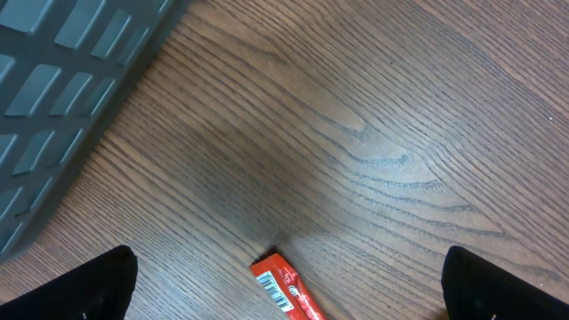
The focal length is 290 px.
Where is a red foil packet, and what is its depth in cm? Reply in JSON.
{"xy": [273, 271], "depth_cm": 22.1}
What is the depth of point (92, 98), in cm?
16.3
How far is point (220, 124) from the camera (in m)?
0.220
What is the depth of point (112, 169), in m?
0.225
